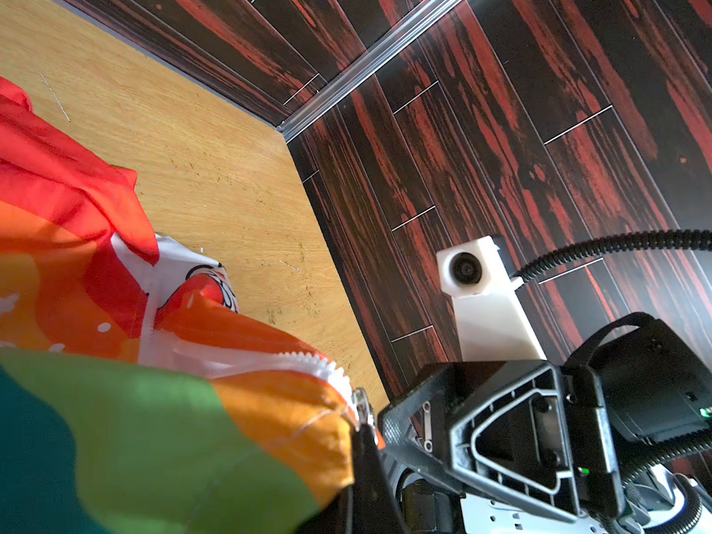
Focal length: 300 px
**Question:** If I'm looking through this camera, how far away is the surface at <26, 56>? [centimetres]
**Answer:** About 30.2 cm

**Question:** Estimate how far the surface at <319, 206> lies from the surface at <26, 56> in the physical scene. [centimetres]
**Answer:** About 54.4 cm

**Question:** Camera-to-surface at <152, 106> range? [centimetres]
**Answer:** About 42.1 cm

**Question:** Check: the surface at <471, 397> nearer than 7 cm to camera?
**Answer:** No

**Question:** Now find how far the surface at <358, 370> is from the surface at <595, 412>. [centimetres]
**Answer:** About 50.5 cm

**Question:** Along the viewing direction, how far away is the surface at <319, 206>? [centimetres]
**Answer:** About 78.6 cm

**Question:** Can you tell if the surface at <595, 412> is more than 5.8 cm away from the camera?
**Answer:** Yes

